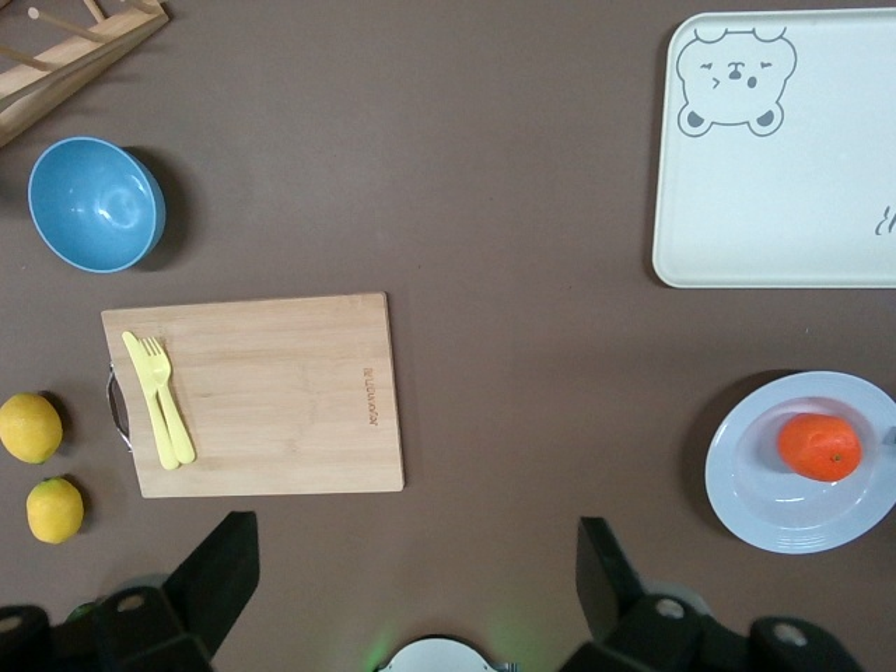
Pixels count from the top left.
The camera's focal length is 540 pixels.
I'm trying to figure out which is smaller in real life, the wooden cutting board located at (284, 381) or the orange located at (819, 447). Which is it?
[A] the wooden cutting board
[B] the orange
[B] the orange
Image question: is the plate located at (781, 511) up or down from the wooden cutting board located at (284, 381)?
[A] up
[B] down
[B] down
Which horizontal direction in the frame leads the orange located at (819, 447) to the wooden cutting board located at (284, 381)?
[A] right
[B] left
[B] left
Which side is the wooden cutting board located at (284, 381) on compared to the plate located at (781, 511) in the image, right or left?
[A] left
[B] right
[A] left
